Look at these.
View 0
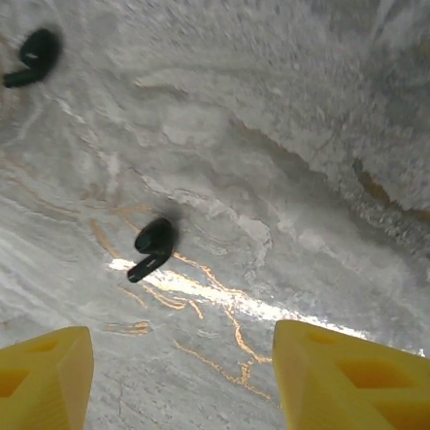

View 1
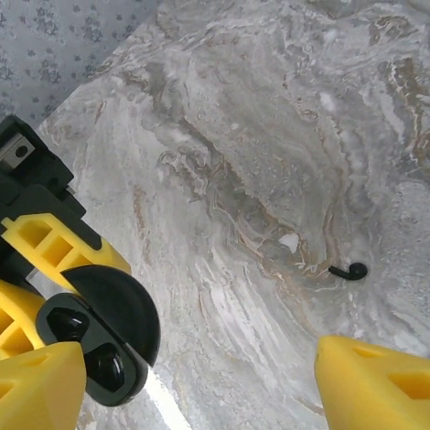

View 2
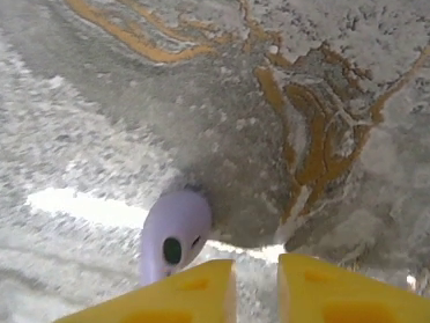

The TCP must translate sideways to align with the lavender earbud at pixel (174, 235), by 1.6 centimetres to the left.
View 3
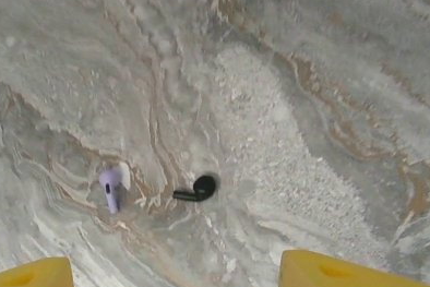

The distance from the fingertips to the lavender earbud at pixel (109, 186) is 22.8 centimetres.
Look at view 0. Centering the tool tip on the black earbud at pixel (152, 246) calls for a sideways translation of 1.0 centimetres to the left.
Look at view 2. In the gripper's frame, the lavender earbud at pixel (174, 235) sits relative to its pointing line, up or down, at 1.2 centimetres up.
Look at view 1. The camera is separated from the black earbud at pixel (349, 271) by 31.8 centimetres.
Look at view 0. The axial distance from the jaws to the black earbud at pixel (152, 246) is 4.6 centimetres.
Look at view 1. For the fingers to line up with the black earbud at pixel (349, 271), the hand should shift 13.8 centimetres to the right.
